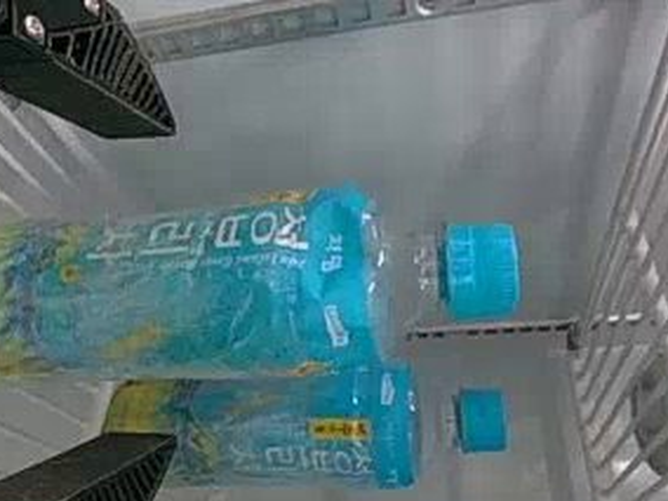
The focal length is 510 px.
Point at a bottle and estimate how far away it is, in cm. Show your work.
Pixel: (330, 429)
Opposite edges: (104, 428), (504, 428)
Apparent span = 504 - 104 = 400 px
Real span ~ 20.1 cm
Distance = focal length * real span / apparent span = 510 * 20.1 / 400 = 25.6 cm
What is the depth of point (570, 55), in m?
0.222
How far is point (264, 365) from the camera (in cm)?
16.0
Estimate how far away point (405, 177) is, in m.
0.286
